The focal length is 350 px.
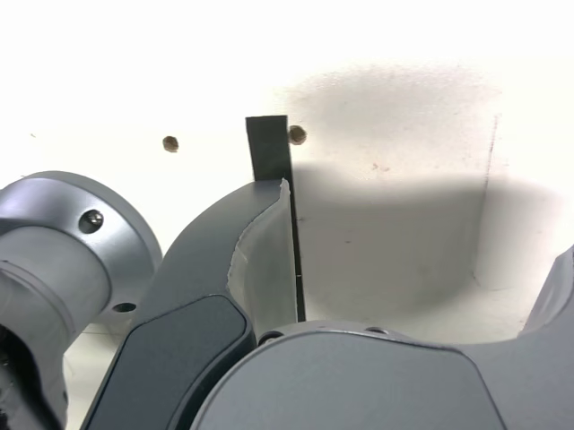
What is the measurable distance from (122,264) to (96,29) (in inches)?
4.71

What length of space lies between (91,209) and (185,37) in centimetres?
10.1

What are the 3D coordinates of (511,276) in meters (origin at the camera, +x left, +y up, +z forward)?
(-0.121, -0.032, 0.185)

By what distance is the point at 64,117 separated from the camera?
7.04 inches

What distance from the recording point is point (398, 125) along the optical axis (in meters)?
0.157

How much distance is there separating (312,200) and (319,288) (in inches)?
2.29

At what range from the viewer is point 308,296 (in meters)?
0.211

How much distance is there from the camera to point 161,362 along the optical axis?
6.4 cm

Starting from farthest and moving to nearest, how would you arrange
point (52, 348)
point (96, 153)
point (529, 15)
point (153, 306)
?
point (96, 153), point (52, 348), point (529, 15), point (153, 306)

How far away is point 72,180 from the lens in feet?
0.613

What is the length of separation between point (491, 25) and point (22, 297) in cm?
22.4

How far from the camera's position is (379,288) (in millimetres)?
201

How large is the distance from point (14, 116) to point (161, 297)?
0.171 m

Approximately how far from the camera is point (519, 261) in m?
0.180

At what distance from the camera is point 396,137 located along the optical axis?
0.524 feet

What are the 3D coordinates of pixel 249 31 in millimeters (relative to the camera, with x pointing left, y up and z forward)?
(15, 78, 148)

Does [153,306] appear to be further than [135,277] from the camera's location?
No

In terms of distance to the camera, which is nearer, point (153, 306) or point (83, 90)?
point (153, 306)

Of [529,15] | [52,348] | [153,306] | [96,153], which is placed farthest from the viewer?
[96,153]

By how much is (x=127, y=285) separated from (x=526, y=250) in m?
0.219

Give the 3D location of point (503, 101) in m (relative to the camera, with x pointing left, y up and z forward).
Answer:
(-0.093, 0.048, 0.147)

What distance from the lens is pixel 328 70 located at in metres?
0.151

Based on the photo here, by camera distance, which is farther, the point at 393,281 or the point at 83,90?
the point at 393,281
